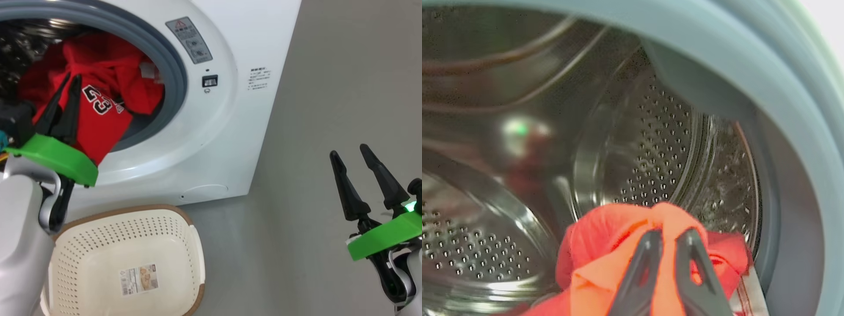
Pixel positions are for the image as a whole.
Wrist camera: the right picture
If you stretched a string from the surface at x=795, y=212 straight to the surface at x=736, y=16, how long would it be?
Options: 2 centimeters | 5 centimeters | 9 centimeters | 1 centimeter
9 centimeters
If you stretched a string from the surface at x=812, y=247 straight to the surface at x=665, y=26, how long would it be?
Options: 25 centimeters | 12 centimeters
12 centimeters
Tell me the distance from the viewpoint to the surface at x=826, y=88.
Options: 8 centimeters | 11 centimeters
11 centimeters
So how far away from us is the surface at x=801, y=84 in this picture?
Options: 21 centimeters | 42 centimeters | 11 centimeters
11 centimeters
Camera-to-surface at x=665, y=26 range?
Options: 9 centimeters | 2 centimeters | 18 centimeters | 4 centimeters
9 centimeters
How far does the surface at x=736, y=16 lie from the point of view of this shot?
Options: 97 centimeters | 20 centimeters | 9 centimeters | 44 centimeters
9 centimeters
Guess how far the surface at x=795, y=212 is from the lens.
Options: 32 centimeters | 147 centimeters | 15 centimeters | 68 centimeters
15 centimeters
